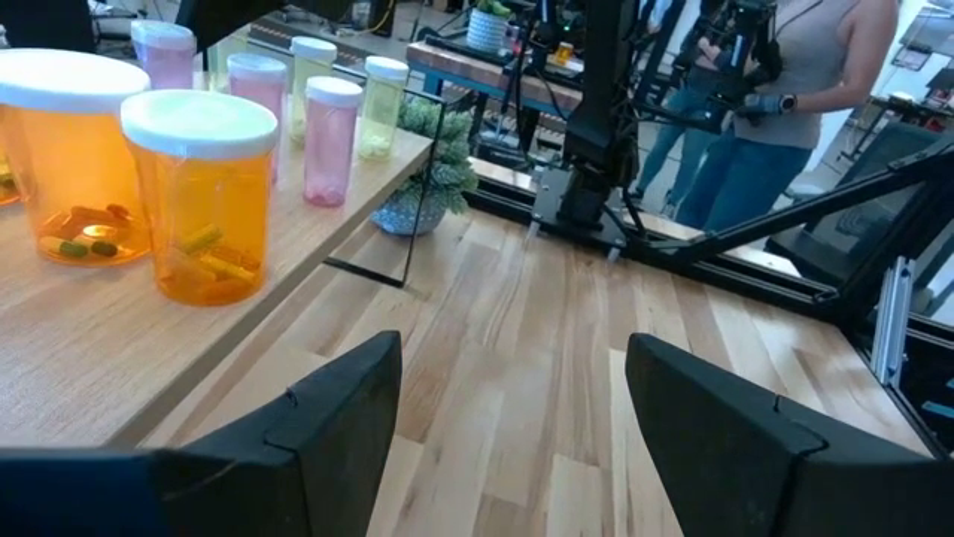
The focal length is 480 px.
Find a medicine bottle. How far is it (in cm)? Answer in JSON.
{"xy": [200, 133], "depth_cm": 14.5}
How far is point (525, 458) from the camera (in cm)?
34.0
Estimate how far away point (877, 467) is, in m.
0.048
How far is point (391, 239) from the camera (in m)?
0.537
